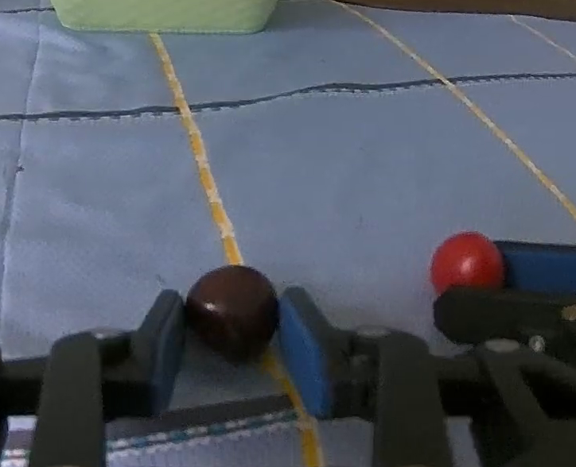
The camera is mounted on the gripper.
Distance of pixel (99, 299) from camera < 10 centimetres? No.
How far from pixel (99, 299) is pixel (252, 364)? 5.1 centimetres.
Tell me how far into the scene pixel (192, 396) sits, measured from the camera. 15.0 centimetres.
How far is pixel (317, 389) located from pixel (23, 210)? 13.6 centimetres.
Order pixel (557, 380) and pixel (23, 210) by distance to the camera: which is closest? Pixel (557, 380).
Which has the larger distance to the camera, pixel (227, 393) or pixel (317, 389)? Pixel (227, 393).
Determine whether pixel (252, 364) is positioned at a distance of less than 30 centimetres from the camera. Yes.
